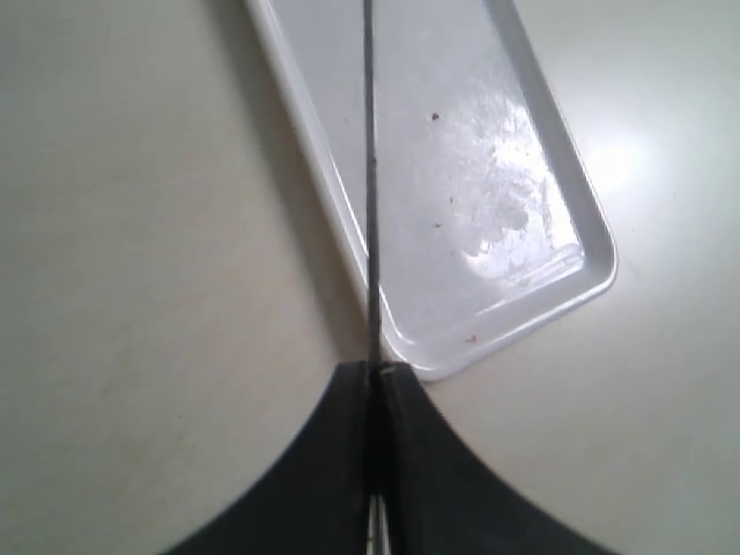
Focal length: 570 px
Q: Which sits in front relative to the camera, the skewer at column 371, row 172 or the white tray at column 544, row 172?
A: The skewer
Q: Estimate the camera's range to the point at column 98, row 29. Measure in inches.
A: ~9.0 inches
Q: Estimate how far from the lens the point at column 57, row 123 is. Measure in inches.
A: ~8.3 inches
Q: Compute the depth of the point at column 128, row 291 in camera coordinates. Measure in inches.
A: ~8.2 inches
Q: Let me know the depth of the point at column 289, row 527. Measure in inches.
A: ~2.5 inches
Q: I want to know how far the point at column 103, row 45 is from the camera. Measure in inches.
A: ~9.0 inches
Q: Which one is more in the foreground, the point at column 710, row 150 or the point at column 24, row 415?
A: The point at column 24, row 415
